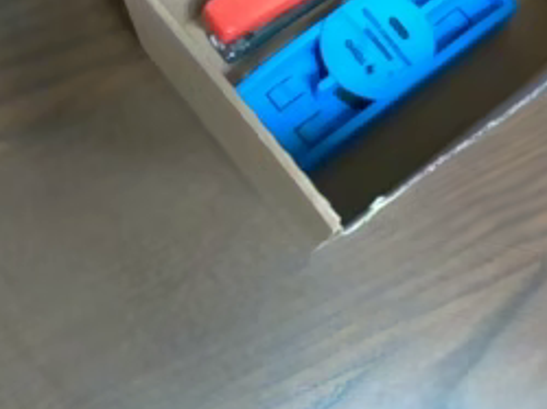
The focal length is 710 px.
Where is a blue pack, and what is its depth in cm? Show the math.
Pixel: (429, 7)
Endpoints: (345, 5), (410, 90)
Size in the image = √((410 - 345)² + (90 - 5)²) = 107 px
Real size ≈ 5.1 cm
Depth = focal length · real size / size in the image = 710 · 5.1 / 107 = 33.8 cm
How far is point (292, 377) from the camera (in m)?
0.338
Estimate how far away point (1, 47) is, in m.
0.357
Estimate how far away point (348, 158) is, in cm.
35.2
